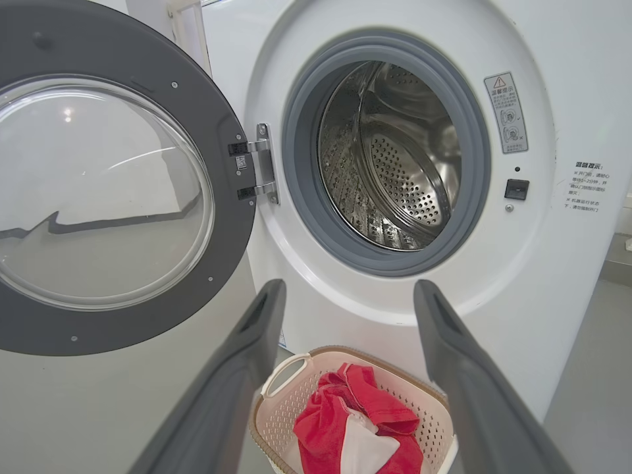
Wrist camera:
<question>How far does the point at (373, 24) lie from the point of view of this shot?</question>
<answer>39.2 centimeters</answer>
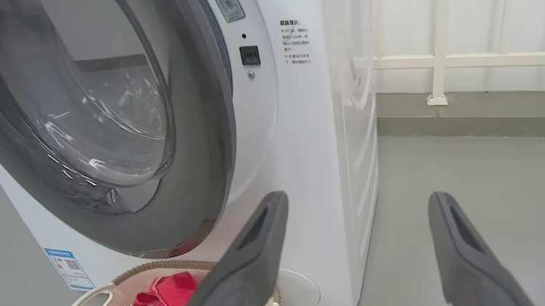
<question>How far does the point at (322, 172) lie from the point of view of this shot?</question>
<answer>46.1 centimeters</answer>
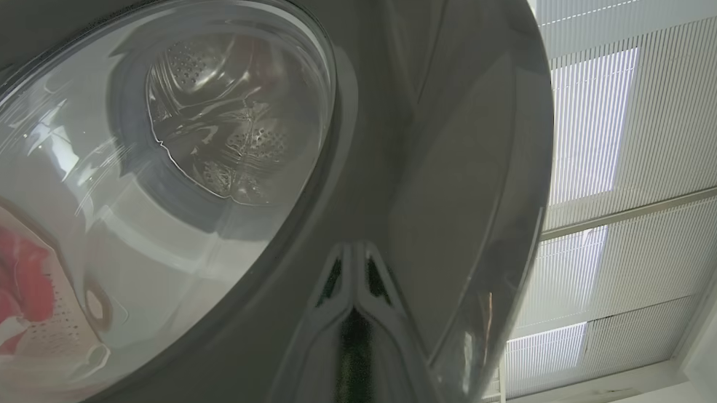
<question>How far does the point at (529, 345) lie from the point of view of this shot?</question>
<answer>246.5 centimeters</answer>
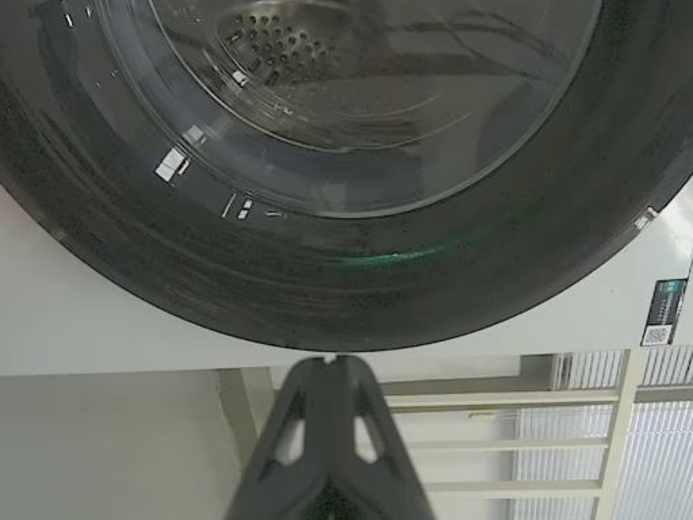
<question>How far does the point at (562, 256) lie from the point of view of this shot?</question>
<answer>43.4 centimeters</answer>
